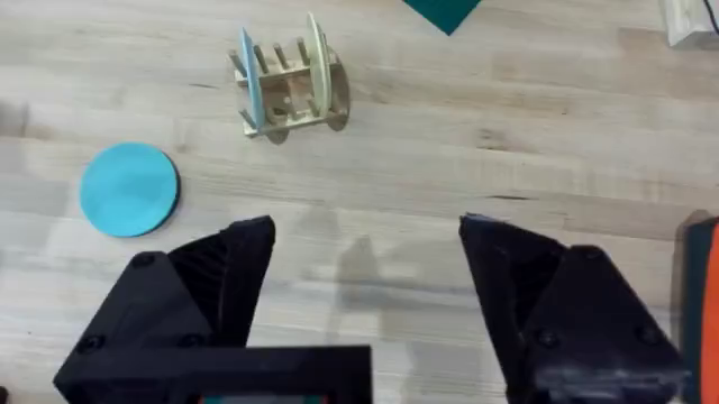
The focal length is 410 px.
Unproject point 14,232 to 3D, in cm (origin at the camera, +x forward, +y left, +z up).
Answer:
(48.9, 41.8, -4.4)

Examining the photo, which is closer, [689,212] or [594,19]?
[689,212]

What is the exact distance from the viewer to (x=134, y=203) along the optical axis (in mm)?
492

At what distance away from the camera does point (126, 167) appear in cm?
49.9

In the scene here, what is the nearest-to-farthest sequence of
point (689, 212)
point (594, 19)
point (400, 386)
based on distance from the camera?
1. point (400, 386)
2. point (689, 212)
3. point (594, 19)

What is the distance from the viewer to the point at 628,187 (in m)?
0.51

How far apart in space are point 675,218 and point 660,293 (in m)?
0.09

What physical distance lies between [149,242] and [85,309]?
0.338 feet

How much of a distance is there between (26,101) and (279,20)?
332mm

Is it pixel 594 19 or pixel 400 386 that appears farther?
pixel 594 19

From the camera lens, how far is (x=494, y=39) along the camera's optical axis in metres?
0.53

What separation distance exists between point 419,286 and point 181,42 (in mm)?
431

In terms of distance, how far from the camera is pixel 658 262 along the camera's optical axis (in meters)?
0.49

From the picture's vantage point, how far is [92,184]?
1.627 ft

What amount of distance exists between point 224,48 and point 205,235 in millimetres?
239

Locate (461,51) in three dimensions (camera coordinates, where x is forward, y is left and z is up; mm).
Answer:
(529, -125, 188)

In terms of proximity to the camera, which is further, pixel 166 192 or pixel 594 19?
pixel 594 19

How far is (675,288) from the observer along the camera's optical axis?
48.8 centimetres

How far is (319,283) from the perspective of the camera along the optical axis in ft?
1.59

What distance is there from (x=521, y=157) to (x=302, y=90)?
0.939ft

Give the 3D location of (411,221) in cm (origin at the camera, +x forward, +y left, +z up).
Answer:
(49.7, -5.7, -3.1)

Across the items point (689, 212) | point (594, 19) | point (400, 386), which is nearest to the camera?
point (400, 386)

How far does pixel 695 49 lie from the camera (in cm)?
53.3
